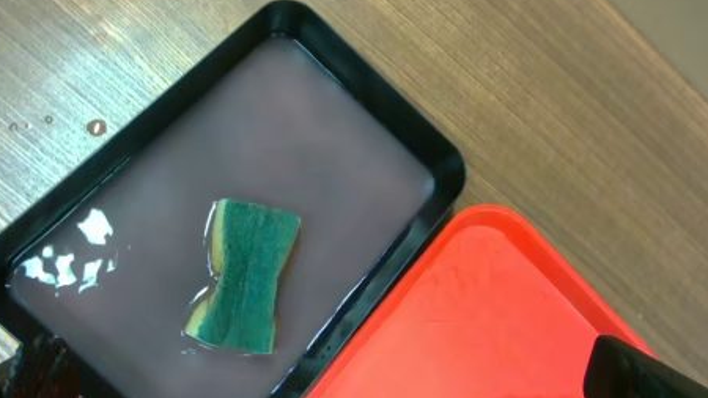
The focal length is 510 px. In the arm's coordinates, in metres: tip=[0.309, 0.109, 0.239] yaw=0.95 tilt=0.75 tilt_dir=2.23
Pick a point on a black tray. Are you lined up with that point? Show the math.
Black tray: pixel (167, 200)
Where the gripper would land if it went straight down: (233, 331)
Gap right in the image ≈ -0.046 m
Gap up in the image ≈ 0.081 m
Image right, in the arm's axes = (cos(yaw), sin(yaw)) = (cos(0.95), sin(0.95)) = (0.582, 0.813)
Image up, in the arm's axes = (-sin(yaw), cos(yaw)) = (-0.813, 0.582)
Move = gap right × image right + gap up × image up = -0.046 × (0.582, 0.813) + 0.081 × (-0.813, 0.582) = (-0.093, 0.010) m
New position = tip + move = (0.309, 0.109) + (-0.093, 0.010) = (0.216, 0.119) m
Length of the move = √((-0.093)² + 0.010²) = 0.094 m
Lined up (within 0.02 m)? 0.094 ≥ 0.02, so no
